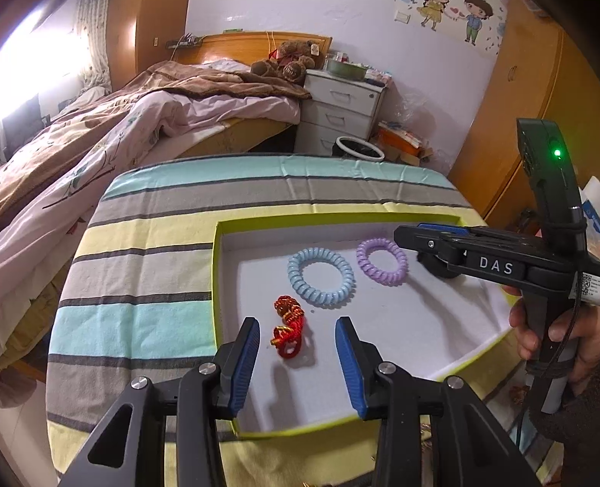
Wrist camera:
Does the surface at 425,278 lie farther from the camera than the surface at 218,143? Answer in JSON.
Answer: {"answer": false}
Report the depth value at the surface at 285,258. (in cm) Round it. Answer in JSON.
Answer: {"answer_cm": 20}
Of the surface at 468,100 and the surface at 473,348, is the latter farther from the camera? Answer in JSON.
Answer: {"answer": false}
